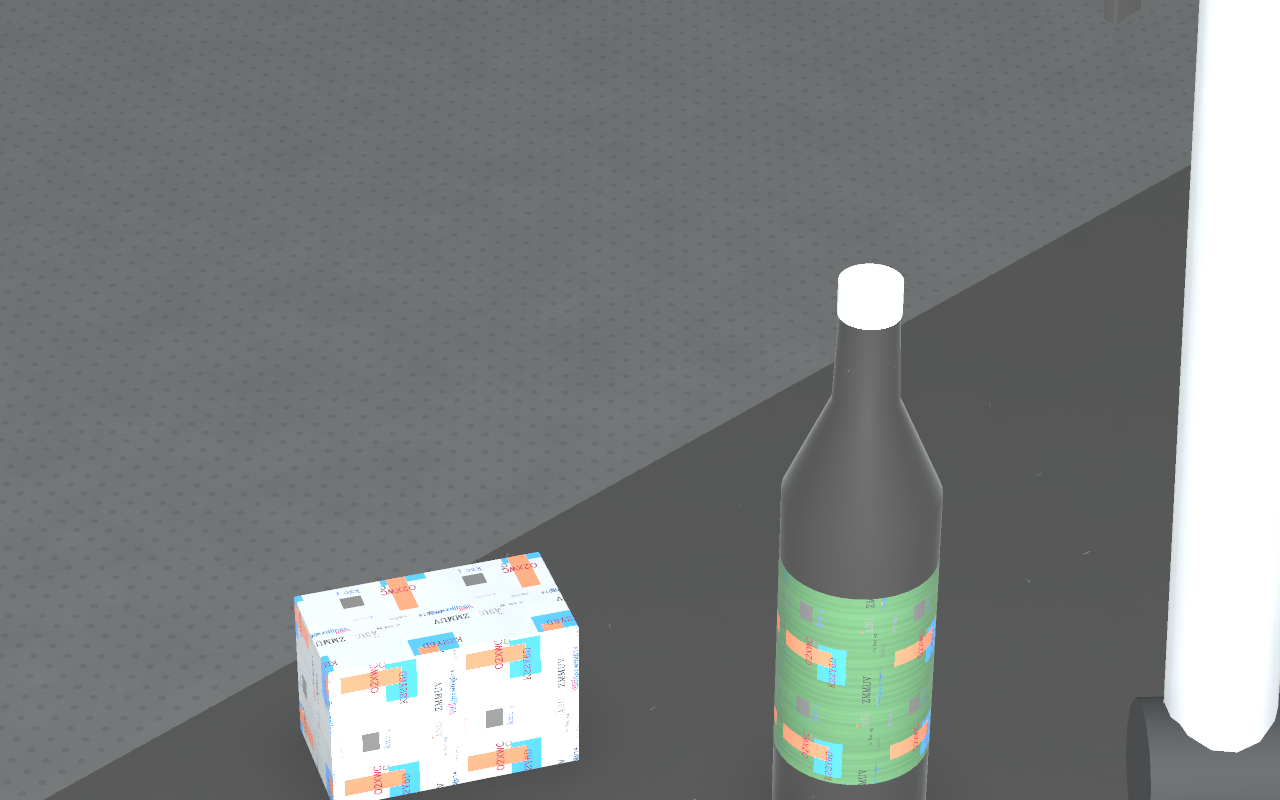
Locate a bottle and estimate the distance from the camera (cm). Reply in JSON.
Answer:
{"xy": [858, 573], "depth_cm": 188.3}

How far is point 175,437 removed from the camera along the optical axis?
143.16 inches

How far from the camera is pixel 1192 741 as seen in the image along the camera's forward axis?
181.4 centimetres

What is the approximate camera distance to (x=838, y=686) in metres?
1.920

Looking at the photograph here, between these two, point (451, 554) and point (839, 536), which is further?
point (451, 554)

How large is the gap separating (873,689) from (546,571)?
19.4 cm

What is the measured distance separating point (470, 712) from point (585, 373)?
1.747 m

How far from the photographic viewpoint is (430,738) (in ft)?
6.535

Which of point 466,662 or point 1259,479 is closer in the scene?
point 1259,479

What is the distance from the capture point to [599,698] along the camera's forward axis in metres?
2.073

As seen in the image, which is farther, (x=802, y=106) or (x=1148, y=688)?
(x=802, y=106)

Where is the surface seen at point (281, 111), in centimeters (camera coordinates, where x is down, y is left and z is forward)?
(-29.4, 36.6, 413.9)

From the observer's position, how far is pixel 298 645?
2.015 metres

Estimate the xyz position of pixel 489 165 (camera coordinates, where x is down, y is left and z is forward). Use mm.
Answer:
(-234, 150, 4049)

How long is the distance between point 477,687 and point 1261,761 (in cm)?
39.7

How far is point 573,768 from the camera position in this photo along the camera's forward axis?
202.5 cm

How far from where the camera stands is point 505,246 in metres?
3.918

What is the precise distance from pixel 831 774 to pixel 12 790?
1.400m
